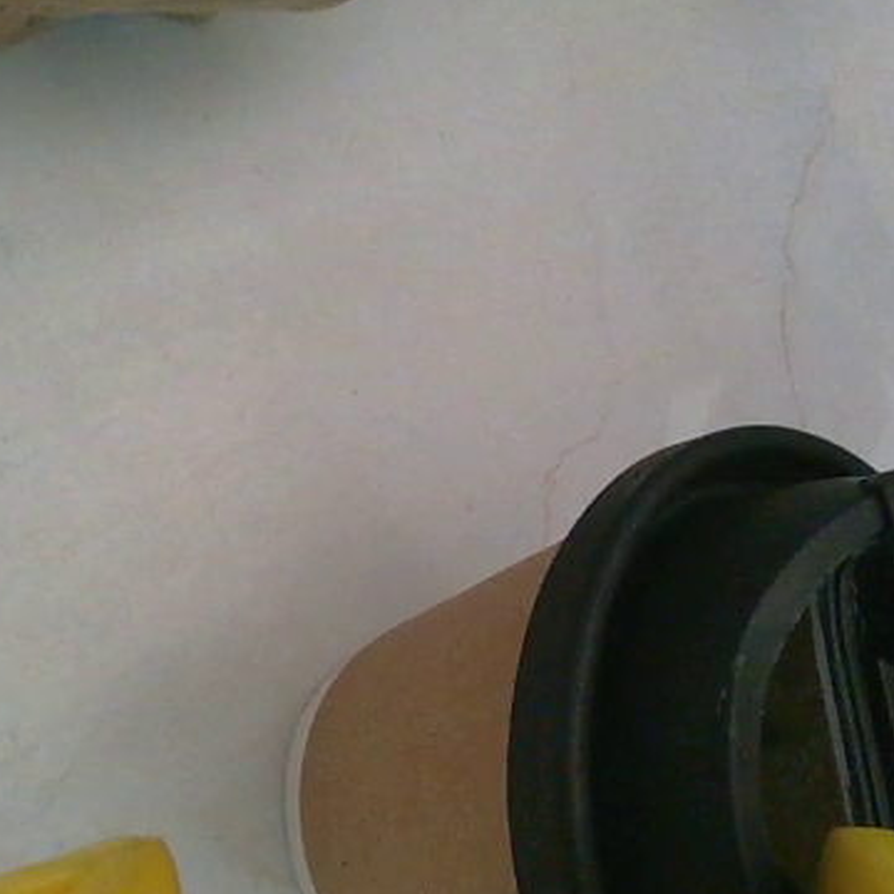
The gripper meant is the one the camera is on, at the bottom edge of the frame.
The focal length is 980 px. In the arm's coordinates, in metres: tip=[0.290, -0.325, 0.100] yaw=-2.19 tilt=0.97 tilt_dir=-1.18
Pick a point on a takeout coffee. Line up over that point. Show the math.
Takeout coffee: at (428, 798)
Spot straight below the gripper: (494, 886)
Error right in the picture ≈ 0.010 m, ignoring height (the point only appears left of the landing spot because of the viewpoint)
Error up in the picture ≈ 0.010 m
Picture right, in the arm's axes = (cos(yaw), sin(yaw)) = (cos(-2.19), sin(-2.19)) = (-0.580, -0.814)
Picture up, in the arm's axes = (-sin(yaw), cos(yaw)) = (0.814, -0.580)
Move = error right · picture right + error up · picture up = 0.010 · (-0.580, -0.814) + 0.010 · (0.814, -0.580) = (0.002, -0.014) m
New position = tip + move = (0.290, -0.325) + (0.002, -0.014) = (0.292, -0.339) m
Length of the move = √(0.002² + (-0.014)²) = 0.014 m
Lined up before moving (within 0.02 m)? 0.014 < 0.02, so yes
